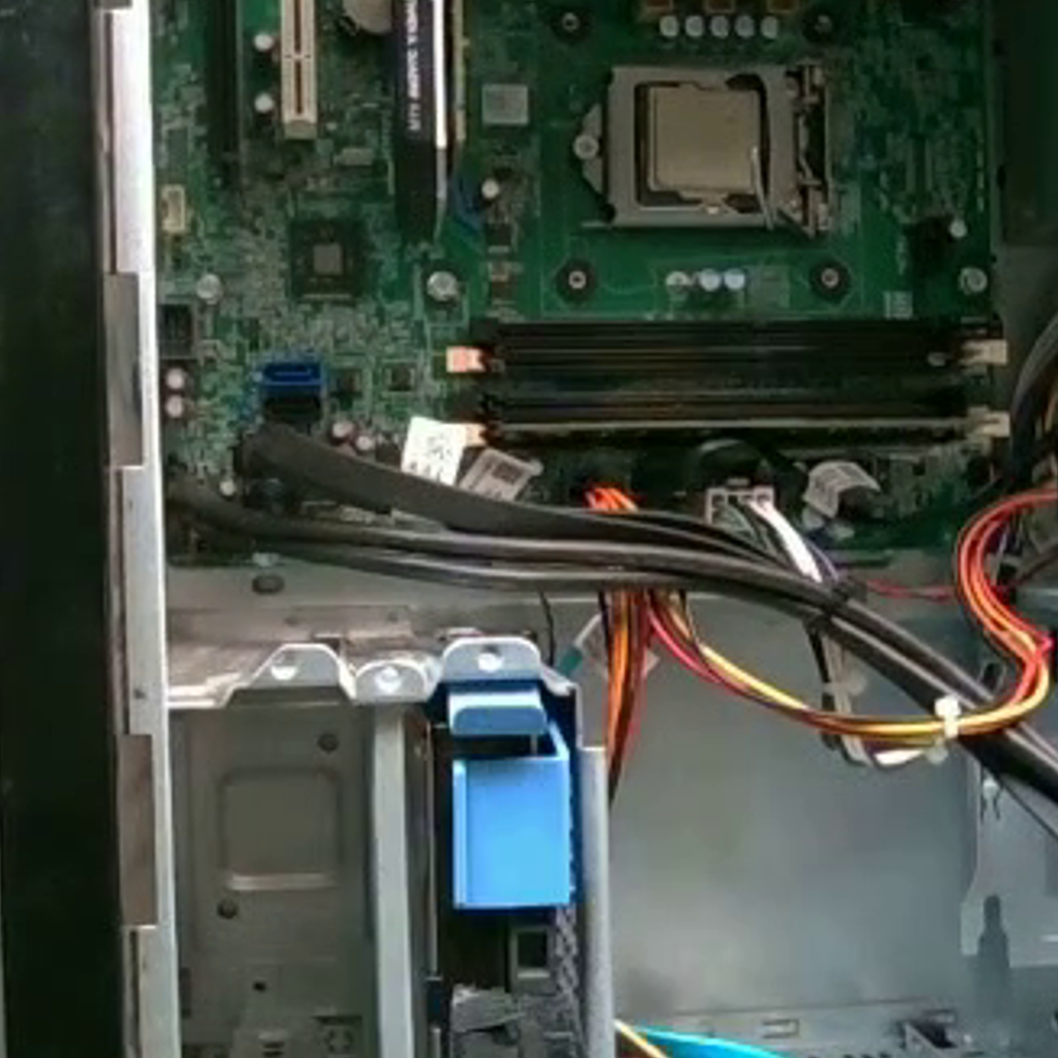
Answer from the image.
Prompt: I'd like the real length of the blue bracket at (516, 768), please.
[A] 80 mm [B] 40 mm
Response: B

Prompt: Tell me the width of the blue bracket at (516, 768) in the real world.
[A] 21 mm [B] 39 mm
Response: A

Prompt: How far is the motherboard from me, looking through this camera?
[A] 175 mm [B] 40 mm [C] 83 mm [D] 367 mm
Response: D

